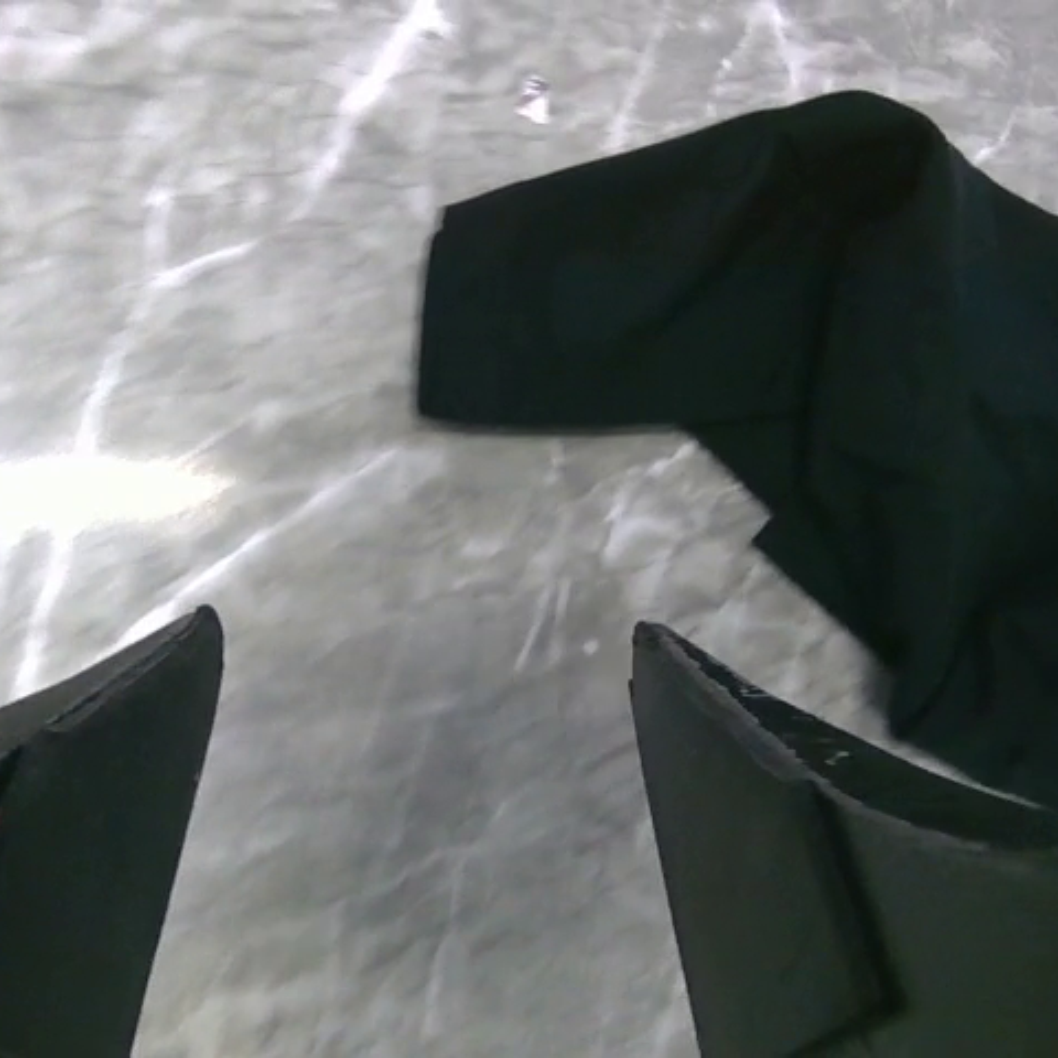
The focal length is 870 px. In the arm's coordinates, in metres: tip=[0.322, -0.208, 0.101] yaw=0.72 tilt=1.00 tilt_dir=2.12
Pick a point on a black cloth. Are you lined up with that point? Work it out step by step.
Black cloth: pixel (1001, 408)
Where the gripper would land if lowered straight down: (355, 628)
Error right in the picture ~ 0.201 m
Error up in the picture ~ 0.070 m
Picture right, in the arm's axes = (cos(yaw), sin(yaw)) = (cos(0.72), sin(0.72)) = (0.752, 0.659)
Picture up, in the arm's axes = (-sin(yaw), cos(yaw)) = (-0.659, 0.752)
Move = error right * picture right + error up * picture up = 0.201 * (0.752, 0.659) + 0.070 * (-0.659, 0.752) = (0.105, 0.185) m
Target = tip + move = (0.322, -0.208) + (0.105, 0.185) = (0.427, -0.023) m
Distance to move = sqrt(0.105**2 + 0.185**2) = 0.213 m
Lined up (within 0.02 m)? 0.213 >= 0.02, so no
